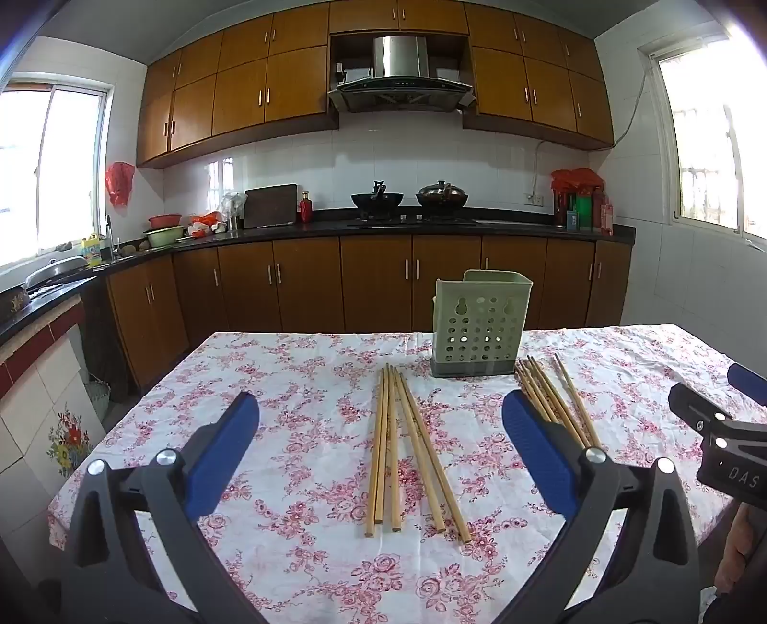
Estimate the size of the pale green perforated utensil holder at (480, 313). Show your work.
Actual size ≈ 15.4 cm
Edge pixels: (478, 375), (484, 270)
Apparent size = √((484 − 478)² + (375 − 270)²) = 105 px
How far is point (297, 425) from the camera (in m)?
0.316
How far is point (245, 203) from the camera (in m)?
1.901
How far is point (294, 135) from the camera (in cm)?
179.7
